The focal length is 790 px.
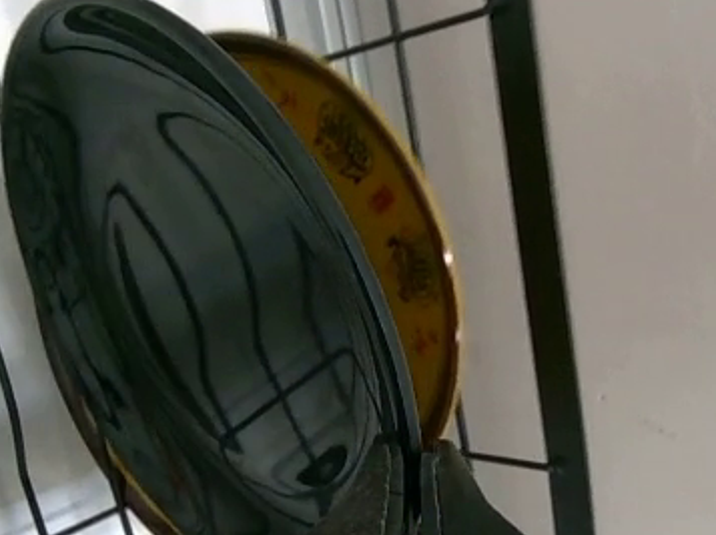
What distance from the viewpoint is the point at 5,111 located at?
0.22 meters

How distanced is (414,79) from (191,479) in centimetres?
24.2

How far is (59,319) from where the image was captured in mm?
230

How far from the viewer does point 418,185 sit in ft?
0.64

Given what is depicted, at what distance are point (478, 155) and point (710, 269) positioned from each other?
122 millimetres

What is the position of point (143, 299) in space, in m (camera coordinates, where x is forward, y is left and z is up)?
(0.208, 0.055, -0.009)

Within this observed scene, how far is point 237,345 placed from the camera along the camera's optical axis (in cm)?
19.2

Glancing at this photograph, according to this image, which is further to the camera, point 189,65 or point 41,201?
point 41,201

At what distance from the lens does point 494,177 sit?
37.0cm

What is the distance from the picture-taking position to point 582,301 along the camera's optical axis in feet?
1.15

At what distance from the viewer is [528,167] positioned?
0.21 meters

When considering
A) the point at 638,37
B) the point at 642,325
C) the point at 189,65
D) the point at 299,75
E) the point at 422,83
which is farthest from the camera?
the point at 422,83

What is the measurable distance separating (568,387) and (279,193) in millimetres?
106

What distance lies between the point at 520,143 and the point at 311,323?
8.2 centimetres

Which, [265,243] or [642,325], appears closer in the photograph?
[265,243]

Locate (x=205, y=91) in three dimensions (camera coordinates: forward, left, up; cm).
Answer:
(16.5, 3.0, 3.5)

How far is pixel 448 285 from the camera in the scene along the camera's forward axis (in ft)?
0.65
